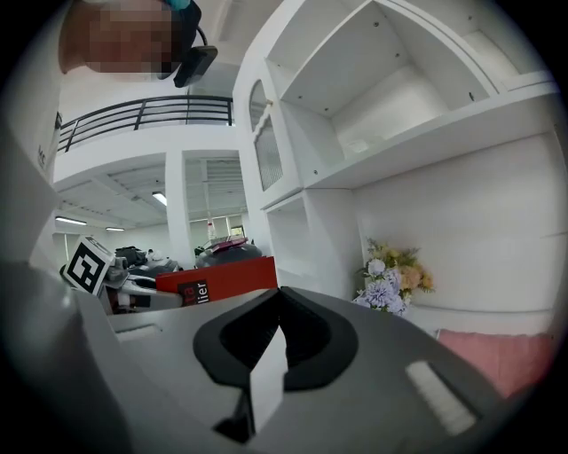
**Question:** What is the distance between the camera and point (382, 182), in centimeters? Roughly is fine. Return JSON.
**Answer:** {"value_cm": 36}

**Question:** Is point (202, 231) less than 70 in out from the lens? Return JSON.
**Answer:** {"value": false}

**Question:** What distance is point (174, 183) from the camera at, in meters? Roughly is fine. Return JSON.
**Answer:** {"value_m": 1.24}

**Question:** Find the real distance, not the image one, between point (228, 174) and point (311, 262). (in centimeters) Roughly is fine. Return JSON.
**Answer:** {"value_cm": 251}

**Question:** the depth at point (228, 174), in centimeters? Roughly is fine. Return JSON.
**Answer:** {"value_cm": 241}

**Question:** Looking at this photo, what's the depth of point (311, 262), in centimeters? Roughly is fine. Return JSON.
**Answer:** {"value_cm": 50}

